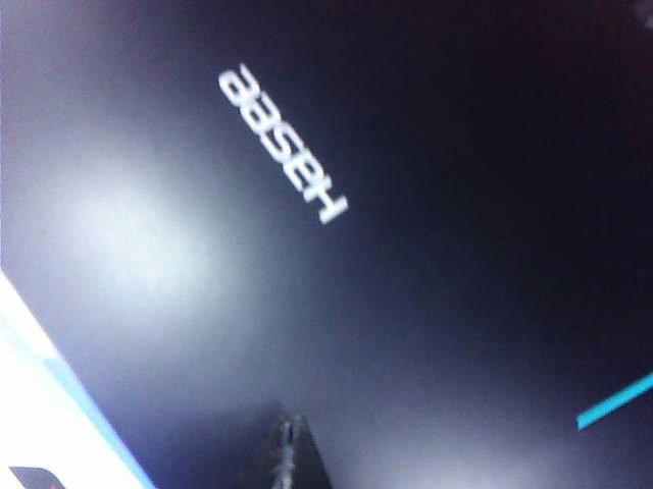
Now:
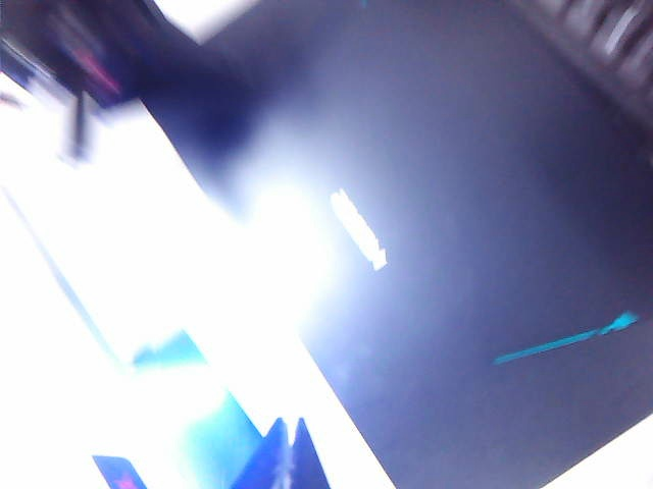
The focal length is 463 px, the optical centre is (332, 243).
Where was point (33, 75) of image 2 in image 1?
out of view
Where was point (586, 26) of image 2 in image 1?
out of view
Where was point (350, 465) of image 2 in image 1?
out of view
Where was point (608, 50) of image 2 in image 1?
out of view
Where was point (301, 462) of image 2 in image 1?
on the gripper
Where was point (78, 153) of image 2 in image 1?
out of view
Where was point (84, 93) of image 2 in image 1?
out of view
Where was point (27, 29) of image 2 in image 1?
out of view
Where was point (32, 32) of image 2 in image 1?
out of view
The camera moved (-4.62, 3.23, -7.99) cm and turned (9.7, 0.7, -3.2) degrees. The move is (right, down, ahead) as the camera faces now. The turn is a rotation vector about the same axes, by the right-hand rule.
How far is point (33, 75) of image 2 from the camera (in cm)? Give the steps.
In image 1: out of view, so can't triangulate
Depth: about 22.4 cm
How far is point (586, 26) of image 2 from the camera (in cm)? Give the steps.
In image 1: out of view, so can't triangulate
Depth: about 29.6 cm
